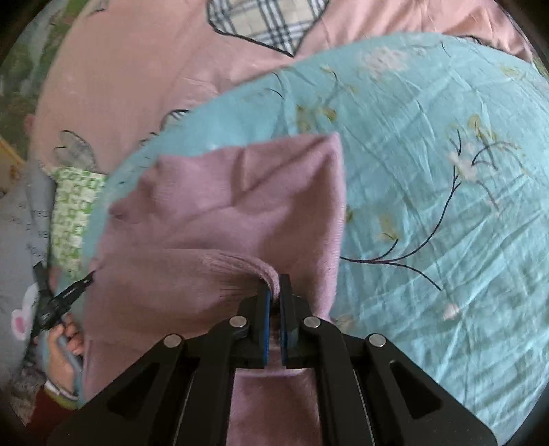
**Question:** depth of the sheet at x=428, y=205
[cm]
**Answer:** 12.0cm

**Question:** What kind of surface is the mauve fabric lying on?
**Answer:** A light blue patterned bed cover

**Question:** Work out how much farther the sweater at x=240, y=205 lies from the camera than the spot at x=164, y=385 does. [cm]
**Answer:** 14.8cm

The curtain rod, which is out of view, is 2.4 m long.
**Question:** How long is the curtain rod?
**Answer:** 2.4 m

**Question:** So how far is the sweater at x=240, y=205 from the sheet at x=428, y=205 in cm?
**Answer:** 15.8cm

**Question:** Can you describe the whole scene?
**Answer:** A mauve piece of cloth is spread and partly folded over on a light blue cover with a branch and flower pattern. Pink and checked fabrics are bunched up beyond it, and a hand holding a dark device is visible at the left edge. Dark gripper fingers reach in from the bottom of the view.

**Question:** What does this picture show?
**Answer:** A mauve piece of fabric, possibly a garment, lies on a light blue patterned bed cover, with dark gripper fingers in front of it and a hand holding a dark device at the left.

**Question:** What's the distance from my viewpoint to the spot at x=278, y=221 in cm?
**Answer:** 16.6cm

